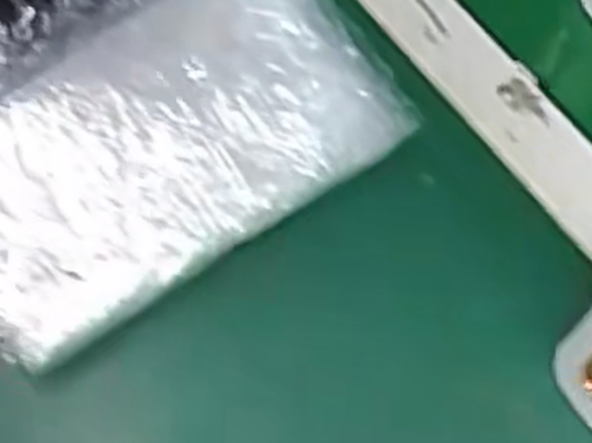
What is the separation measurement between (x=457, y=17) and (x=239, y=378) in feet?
0.755

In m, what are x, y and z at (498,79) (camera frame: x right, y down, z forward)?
(0.101, -0.071, 0.542)

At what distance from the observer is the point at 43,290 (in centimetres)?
46.0

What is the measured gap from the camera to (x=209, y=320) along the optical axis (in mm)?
470

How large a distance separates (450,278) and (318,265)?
6.0 cm

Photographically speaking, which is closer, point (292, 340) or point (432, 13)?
point (292, 340)

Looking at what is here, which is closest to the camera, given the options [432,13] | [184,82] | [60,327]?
[60,327]

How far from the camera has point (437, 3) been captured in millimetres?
571

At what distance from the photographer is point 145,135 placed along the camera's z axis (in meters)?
0.495

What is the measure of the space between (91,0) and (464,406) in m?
0.273

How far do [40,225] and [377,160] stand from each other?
15.7 centimetres

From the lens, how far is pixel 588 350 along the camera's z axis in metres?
0.438

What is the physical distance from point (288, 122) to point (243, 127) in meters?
0.021

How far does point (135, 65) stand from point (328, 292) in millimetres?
149

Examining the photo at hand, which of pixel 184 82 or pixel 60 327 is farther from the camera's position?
pixel 184 82

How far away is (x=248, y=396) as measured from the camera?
0.474m

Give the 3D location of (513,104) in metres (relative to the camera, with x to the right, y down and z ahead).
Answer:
(0.109, -0.059, 0.542)

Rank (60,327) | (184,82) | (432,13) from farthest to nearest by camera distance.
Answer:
(432,13) > (184,82) > (60,327)

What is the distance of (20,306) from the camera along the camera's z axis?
45.8 cm

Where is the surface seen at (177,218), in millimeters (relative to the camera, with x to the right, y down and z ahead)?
(-54, -1, 474)

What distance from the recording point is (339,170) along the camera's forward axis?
0.489m

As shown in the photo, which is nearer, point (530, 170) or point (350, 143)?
point (350, 143)

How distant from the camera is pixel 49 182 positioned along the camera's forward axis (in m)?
0.480
